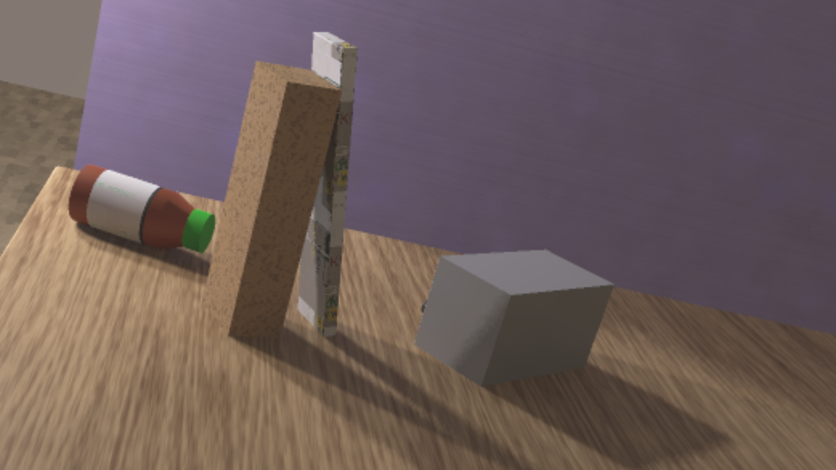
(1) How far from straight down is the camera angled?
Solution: about 74°
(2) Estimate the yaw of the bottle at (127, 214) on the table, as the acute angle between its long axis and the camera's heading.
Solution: about 83°
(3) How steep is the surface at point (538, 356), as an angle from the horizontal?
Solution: about 90°
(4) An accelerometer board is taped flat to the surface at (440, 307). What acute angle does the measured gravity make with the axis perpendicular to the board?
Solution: about 90°
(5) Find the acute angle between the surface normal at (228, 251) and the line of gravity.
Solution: about 90°
